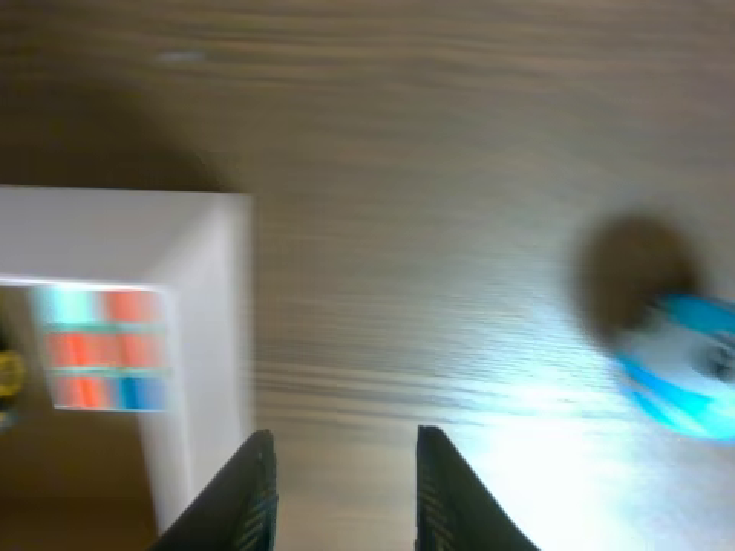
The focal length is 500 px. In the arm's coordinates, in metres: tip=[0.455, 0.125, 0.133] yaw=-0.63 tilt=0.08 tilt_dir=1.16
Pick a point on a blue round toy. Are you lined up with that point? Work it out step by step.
Blue round toy: pixel (705, 365)
Going straight down, the gripper lands at: (339, 244)
Error right in the picture ≈ 0.140 m
Error up in the picture ≈ -0.031 m
Picture right, in the arm's axes = (cos(yaw), sin(yaw)) = (cos(-0.63), sin(-0.63)) = (0.808, -0.589)
Picture up, in the arm's axes = (-sin(yaw), cos(yaw)) = (0.589, 0.808)
Move = error right · picture right + error up · picture up = 0.140 · (0.808, -0.589) + (-0.031) · (0.589, 0.808) = (0.095, -0.108) m
Target = tip + move = (0.455, 0.125) + (0.095, -0.108) = (0.550, 0.017) m
Distance to move = √(0.095² + (-0.108)²) = 0.144 m
Lined up (within 0.02 m)? 0.144 ≥ 0.02, so no
